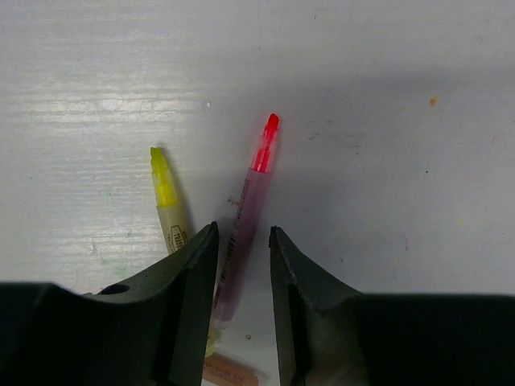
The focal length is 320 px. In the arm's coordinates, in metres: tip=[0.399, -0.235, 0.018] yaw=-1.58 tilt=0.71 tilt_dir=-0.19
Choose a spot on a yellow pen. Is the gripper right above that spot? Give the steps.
Yellow pen: at (170, 211)
Where the gripper would land: (243, 232)
Error right in the picture ≈ -0.033 m
Error up in the picture ≈ 0.011 m
Picture right, in the arm's axes = (cos(yaw), sin(yaw)) = (cos(-1.58), sin(-1.58)) = (-0.009, -1.000)
Picture up, in the arm's axes = (-sin(yaw), cos(yaw)) = (1.000, -0.009)
Move = error right × picture right + error up × picture up = -0.033 × (-0.009, -1.000) + 0.011 × (1.000, -0.009) = (0.011, 0.033) m
Target = tip + move = (0.399, -0.235) + (0.011, 0.033) = (0.410, -0.202) m
Distance to move = √(0.011² + 0.033²) = 0.035 m
Lined up (within 0.02 m)? 0.035 ≥ 0.02, so no
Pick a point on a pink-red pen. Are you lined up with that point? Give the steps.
Pink-red pen: at (228, 293)
Where the gripper would land: (243, 232)
Error right in the picture ≈ -0.008 m
Error up in the picture ≈ -0.033 m
Picture right, in the arm's axes = (cos(yaw), sin(yaw)) = (cos(-1.58), sin(-1.58)) = (-0.009, -1.000)
Picture up, in the arm's axes = (-sin(yaw), cos(yaw)) = (1.000, -0.009)
Move = error right × picture right + error up × picture up = -0.008 × (-0.009, -1.000) + (-0.033) × (1.000, -0.009) = (-0.033, 0.008) m
Target = tip + move = (0.399, -0.235) + (-0.033, 0.008) = (0.366, -0.227) m
Distance to move = √((-0.033)² + 0.008²) = 0.034 m
Lined up (within 0.02 m)? 0.034 ≥ 0.02, so no
